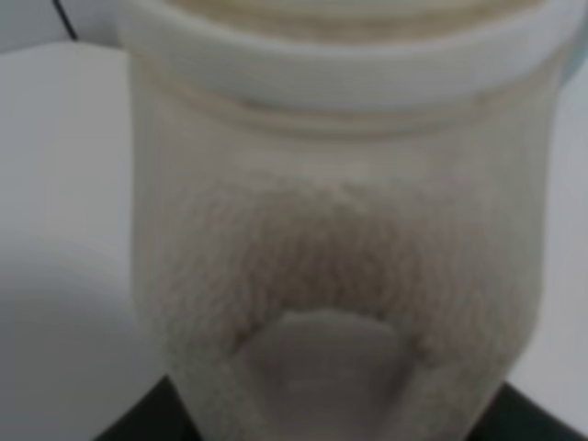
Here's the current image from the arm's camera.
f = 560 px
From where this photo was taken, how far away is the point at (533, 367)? about 19.8 centimeters
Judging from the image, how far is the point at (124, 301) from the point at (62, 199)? about 6.0 centimeters
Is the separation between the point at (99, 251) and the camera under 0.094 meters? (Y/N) N
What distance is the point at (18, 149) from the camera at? about 26.6 centimeters
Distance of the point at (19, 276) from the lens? about 23.1 centimeters
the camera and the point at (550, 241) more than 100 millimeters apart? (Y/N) Y
